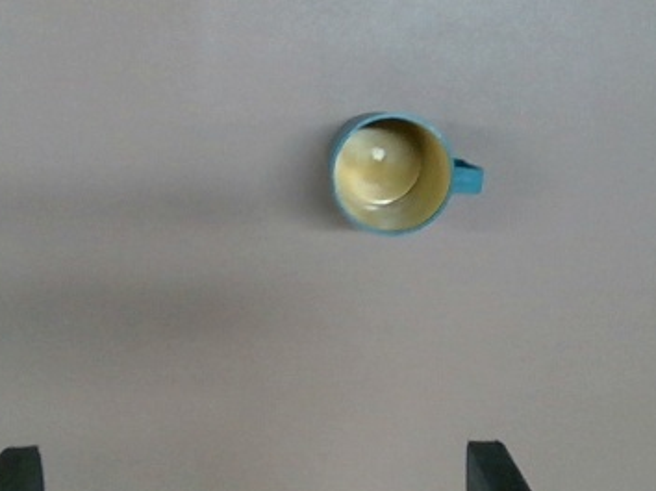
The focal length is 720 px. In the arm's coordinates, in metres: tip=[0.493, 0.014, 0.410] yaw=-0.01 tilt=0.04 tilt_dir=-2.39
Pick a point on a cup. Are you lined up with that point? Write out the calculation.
Cup: pixel (395, 169)
Going straight down, the gripper lands at: (297, 198)
Error right in the picture ≈ 0.077 m
Error up in the picture ≈ 0.023 m
Picture right, in the arm's axes = (cos(yaw), sin(yaw)) = (cos(-0.01), sin(-0.01)) = (1.000, -0.010)
Picture up, in the arm's axes = (-sin(yaw), cos(yaw)) = (0.010, 1.000)
Move = error right · picture right + error up · picture up = 0.077 · (1.000, -0.010) + 0.023 · (0.010, 1.000) = (0.077, 0.022) m
Target = tip + move = (0.493, 0.014) + (0.077, 0.022) = (0.570, 0.036) m
Distance to move = √(0.077² + 0.022²) = 0.080 m
Lined up (within 0.02 m)? 0.080 ≥ 0.02, so no
